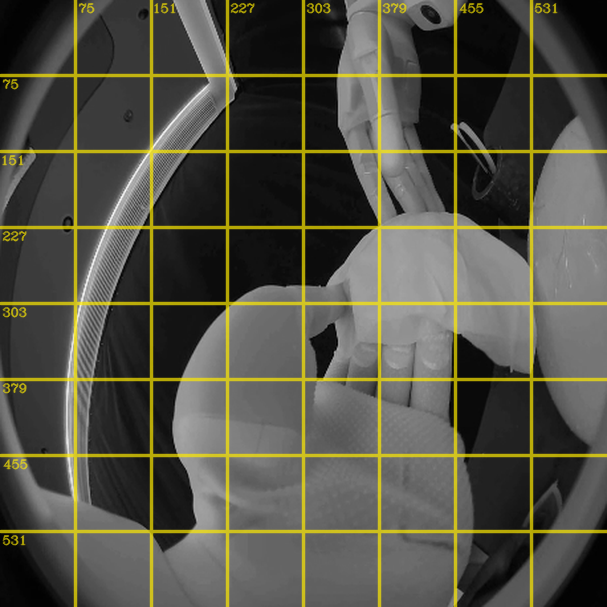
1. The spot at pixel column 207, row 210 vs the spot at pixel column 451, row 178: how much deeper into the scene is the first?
24.6 centimeters
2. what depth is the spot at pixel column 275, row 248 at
63.7 centimeters
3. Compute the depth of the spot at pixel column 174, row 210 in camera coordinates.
82.1 centimeters
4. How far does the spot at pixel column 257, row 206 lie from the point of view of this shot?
69.7 centimeters
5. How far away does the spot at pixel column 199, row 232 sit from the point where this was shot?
73.7 centimeters
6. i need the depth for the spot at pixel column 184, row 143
89.2 centimeters
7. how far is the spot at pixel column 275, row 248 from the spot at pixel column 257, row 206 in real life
19.7 centimeters
